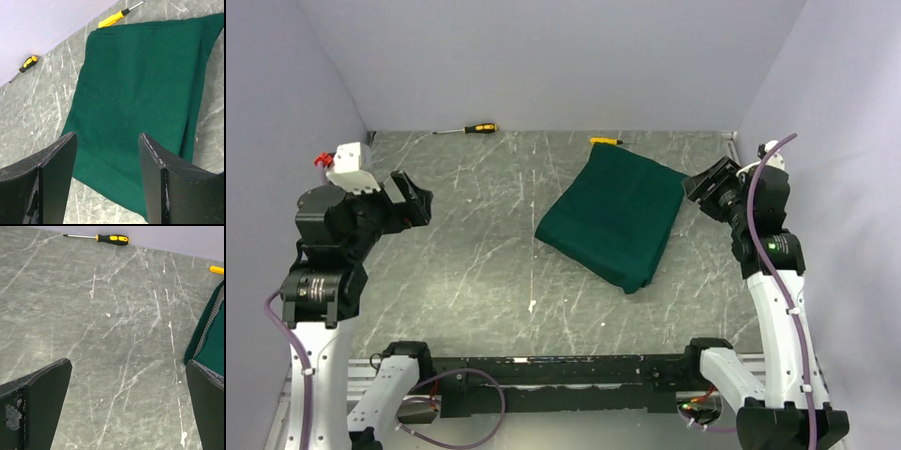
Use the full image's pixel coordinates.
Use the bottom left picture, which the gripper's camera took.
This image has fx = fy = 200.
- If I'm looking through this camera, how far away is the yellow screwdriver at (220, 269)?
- 673 millimetres.
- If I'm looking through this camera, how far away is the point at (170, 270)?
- 647 millimetres.
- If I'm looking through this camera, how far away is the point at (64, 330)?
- 517 millimetres.
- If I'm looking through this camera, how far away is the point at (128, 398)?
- 474 millimetres.
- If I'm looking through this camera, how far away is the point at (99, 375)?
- 486 millimetres.
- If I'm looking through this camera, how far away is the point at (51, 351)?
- 493 millimetres.
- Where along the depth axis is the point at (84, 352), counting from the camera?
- 502 millimetres.
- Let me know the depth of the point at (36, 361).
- 480 millimetres.
